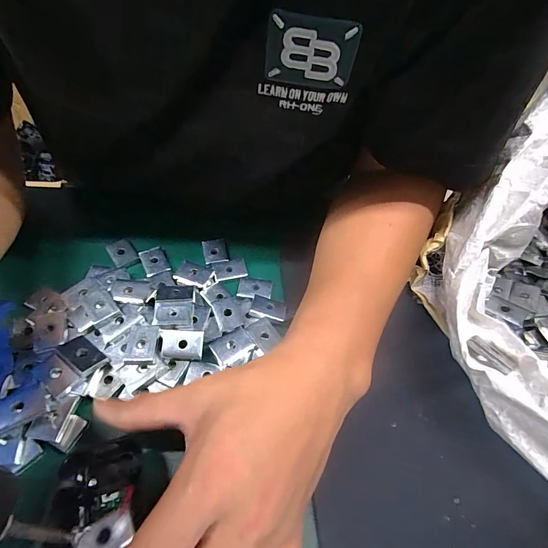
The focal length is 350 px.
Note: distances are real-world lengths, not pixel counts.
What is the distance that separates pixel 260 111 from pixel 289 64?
1.37 inches

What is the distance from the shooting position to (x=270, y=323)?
0.26m

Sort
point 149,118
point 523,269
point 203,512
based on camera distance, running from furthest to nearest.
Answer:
point 523,269 → point 149,118 → point 203,512

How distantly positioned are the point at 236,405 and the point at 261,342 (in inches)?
3.23

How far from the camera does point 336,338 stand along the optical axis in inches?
7.90

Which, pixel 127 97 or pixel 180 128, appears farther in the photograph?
pixel 180 128

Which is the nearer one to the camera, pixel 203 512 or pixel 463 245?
pixel 203 512

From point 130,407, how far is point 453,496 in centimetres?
19.1

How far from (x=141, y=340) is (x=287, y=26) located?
8.10 inches

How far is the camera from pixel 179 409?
0.18 metres

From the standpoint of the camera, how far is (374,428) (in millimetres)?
226

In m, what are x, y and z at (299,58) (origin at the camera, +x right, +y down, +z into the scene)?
(0.013, -0.110, 0.178)

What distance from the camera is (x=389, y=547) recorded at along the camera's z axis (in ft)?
0.62

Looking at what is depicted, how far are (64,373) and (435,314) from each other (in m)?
0.27

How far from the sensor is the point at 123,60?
0.18 m

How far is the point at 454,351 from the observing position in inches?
9.41

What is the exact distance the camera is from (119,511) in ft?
0.58

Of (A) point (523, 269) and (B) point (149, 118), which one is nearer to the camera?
(B) point (149, 118)

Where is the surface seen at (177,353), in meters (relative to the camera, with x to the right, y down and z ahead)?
(-0.067, 0.055, 0.243)

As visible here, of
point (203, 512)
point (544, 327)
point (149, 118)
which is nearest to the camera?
point (203, 512)

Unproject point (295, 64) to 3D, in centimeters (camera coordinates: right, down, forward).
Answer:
(1.1, -10.8, 18.1)

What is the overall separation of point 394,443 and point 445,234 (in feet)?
0.53

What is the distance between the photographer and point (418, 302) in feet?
0.94
